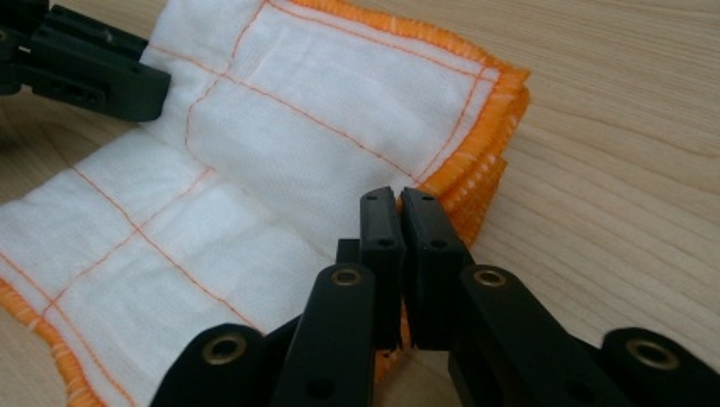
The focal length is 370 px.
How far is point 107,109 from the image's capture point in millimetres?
148

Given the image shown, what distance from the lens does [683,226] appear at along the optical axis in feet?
0.395

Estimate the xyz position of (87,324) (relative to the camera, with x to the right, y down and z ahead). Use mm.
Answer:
(-76, 34, 103)

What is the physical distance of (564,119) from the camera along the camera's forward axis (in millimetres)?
147

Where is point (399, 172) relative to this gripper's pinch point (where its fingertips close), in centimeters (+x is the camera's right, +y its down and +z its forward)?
(0.4, -1.7, 0.8)

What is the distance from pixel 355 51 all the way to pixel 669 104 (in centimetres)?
12.6

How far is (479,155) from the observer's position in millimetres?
105

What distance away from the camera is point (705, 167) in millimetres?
130

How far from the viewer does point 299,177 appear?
127mm

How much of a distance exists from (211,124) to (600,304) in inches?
5.90

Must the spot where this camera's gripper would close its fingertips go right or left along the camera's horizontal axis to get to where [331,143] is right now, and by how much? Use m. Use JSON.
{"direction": "left", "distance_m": 0.019}

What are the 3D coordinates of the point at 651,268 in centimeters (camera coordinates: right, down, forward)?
(9.2, 2.1, 11.5)

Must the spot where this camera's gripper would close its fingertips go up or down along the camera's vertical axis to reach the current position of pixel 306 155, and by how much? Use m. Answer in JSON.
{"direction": "up", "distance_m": 0.023}

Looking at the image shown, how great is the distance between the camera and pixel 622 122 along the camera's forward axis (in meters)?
0.143

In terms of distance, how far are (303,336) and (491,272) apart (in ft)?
0.125

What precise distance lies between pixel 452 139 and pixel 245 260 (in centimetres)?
7.7

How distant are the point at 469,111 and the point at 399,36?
0.038 m

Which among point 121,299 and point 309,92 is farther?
point 309,92

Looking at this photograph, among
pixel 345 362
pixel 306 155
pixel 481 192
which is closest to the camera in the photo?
pixel 345 362

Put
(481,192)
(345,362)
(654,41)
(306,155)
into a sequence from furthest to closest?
(654,41)
(306,155)
(481,192)
(345,362)

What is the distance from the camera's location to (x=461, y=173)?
0.104 metres

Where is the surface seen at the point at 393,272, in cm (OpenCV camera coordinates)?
(0.7, 1.4, 7.5)

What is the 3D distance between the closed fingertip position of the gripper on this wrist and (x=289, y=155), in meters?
0.045

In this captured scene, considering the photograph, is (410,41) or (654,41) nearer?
(410,41)

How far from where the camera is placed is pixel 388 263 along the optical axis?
0.245 feet

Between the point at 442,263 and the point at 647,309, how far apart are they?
0.264 ft

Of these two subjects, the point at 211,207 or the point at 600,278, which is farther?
the point at 211,207
